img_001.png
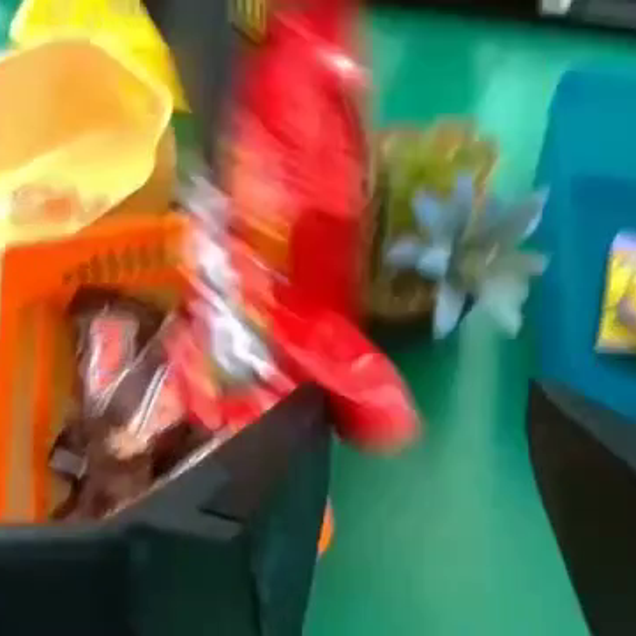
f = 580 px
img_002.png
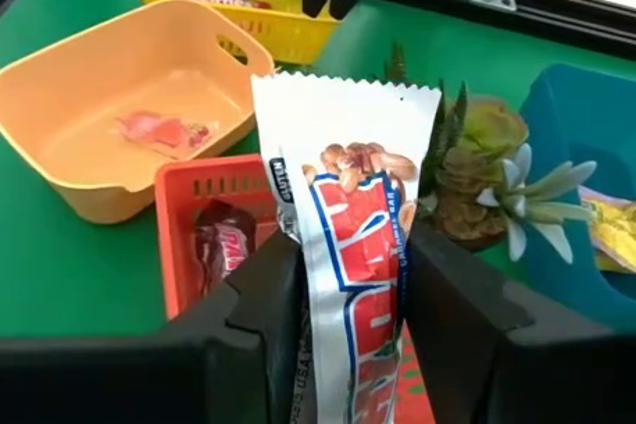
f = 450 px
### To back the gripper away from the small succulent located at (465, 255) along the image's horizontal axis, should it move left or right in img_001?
left

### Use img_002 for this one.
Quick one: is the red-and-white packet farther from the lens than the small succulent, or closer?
closer

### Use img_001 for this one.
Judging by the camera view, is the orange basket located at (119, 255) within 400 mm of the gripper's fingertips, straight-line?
yes

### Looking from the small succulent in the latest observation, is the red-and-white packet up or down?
up

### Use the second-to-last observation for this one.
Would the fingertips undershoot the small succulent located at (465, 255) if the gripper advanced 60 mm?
yes

